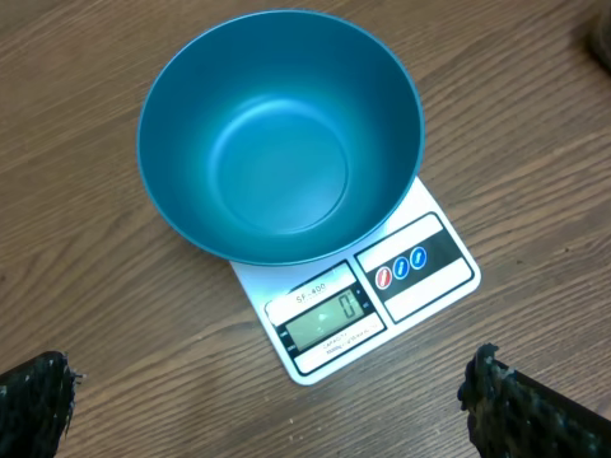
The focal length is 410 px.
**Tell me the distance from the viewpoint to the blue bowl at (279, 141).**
30.8 centimeters

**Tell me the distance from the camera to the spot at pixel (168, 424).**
28.4 centimeters

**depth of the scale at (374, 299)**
29.2 centimeters

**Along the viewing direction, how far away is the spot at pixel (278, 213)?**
29.8 centimeters

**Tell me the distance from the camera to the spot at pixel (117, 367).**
29.6 centimeters

